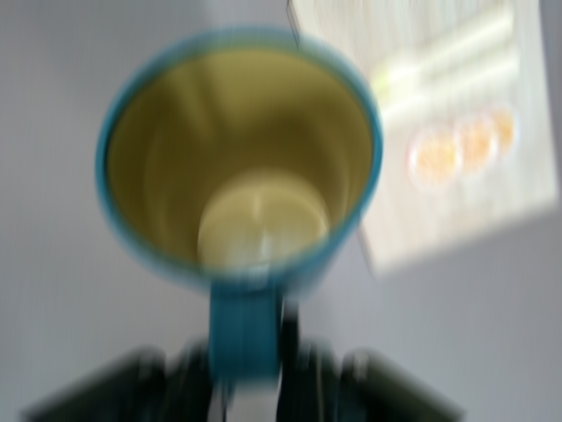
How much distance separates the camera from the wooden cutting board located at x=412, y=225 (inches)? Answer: Approximately 15.8 inches
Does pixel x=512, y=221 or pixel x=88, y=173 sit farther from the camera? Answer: Pixel x=512, y=221
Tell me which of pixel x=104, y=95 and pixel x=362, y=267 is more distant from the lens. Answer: Pixel x=362, y=267
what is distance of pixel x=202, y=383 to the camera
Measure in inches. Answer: Approximately 3.8 inches
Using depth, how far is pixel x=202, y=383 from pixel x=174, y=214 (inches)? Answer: Approximately 3.0 inches
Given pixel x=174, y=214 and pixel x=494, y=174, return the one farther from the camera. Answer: Pixel x=494, y=174
